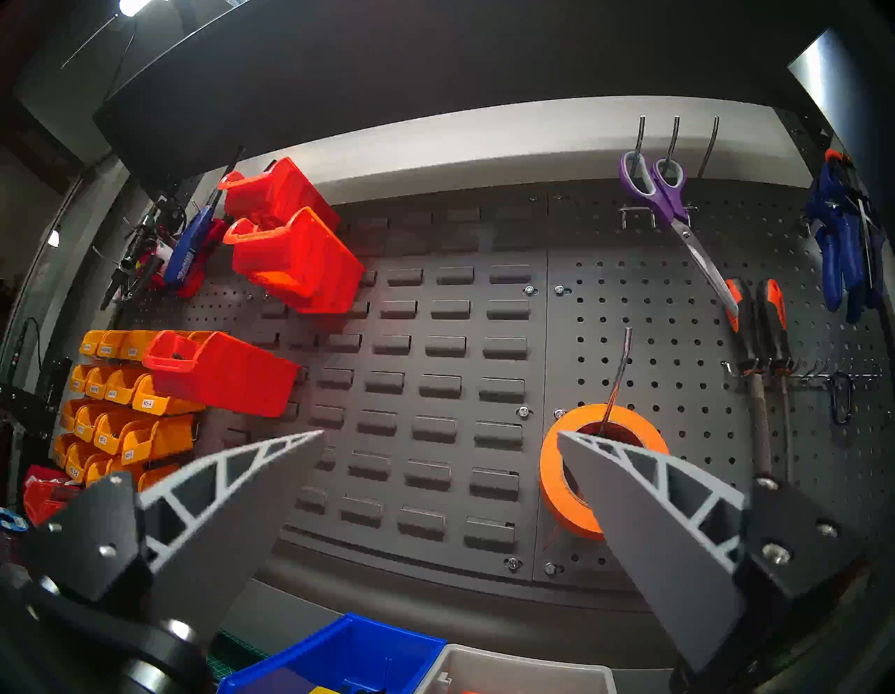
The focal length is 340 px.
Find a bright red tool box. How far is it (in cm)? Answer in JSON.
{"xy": [219, 369], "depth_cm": 34.1}
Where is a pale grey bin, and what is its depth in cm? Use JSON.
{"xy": [464, 668], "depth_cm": 25.8}
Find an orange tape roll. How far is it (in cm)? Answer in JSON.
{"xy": [626, 425], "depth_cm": 29.7}
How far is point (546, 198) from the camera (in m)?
0.466
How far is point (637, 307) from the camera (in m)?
0.375
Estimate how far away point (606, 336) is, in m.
0.374
